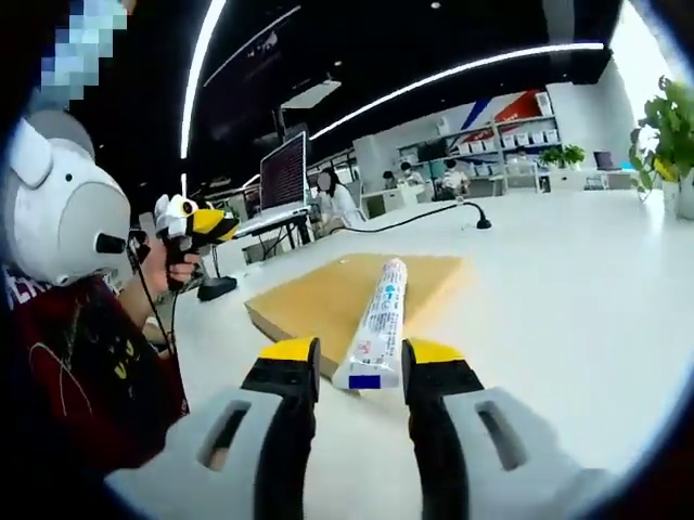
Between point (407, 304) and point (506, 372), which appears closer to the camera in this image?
point (506, 372)

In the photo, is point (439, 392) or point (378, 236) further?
point (378, 236)

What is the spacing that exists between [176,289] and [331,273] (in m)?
0.277

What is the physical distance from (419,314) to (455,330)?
4.5cm

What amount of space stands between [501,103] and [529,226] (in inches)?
204.74

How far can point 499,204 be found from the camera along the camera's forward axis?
2.520 feet

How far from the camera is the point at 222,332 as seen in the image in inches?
10.76

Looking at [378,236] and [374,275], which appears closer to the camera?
[374,275]

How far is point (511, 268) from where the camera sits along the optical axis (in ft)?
0.912

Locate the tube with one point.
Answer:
(378,317)

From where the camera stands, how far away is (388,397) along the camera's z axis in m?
0.140

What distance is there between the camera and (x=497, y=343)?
0.157 m

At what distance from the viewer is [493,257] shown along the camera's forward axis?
334 millimetres

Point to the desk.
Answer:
[565, 291]

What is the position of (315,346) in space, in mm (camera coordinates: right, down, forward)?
(-19, 48, 98)

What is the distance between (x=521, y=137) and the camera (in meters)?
3.536

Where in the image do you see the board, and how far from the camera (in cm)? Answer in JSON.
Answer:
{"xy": [325, 298], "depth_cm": 26.8}

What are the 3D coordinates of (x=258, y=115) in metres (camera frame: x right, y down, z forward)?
(-0.360, -0.476, 0.696)

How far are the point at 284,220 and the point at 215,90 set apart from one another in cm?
74.2

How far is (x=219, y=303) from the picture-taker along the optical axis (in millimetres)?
386
